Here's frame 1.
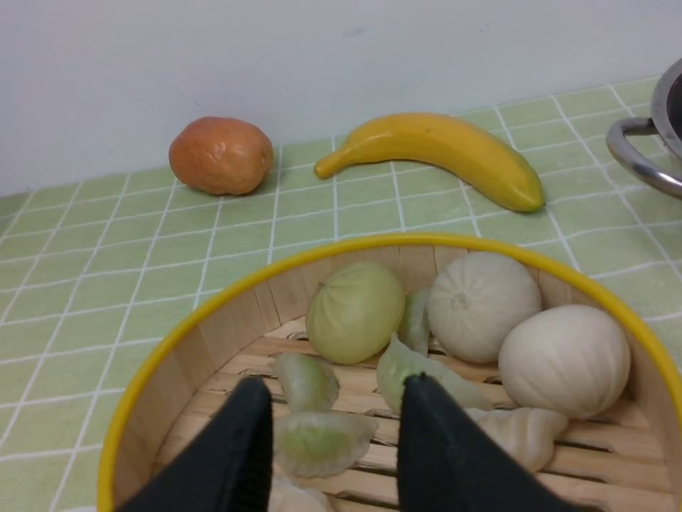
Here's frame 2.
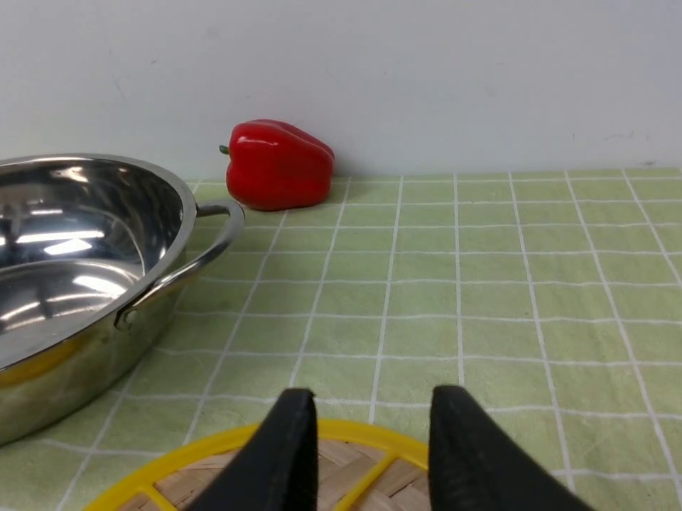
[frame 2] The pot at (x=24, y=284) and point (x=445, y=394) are 0.44 metres apart.
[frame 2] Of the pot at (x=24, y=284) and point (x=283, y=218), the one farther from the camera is point (x=283, y=218).
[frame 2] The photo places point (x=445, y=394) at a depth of 0.11 metres.
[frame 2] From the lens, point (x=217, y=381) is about 0.36 metres away.
